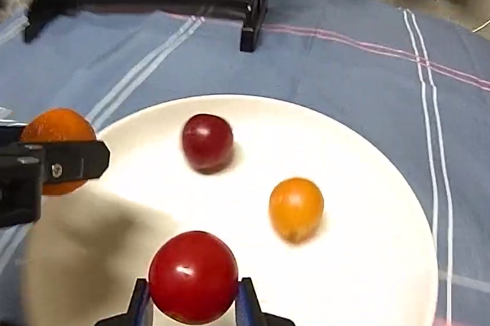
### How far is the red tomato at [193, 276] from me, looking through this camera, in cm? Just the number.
10.8

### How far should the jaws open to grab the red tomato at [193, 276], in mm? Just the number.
29

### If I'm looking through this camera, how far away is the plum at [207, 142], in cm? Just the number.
24.6

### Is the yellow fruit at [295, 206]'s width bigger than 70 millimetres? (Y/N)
N

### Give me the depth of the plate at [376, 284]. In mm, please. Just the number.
199

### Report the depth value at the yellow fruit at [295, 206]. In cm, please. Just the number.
20.9

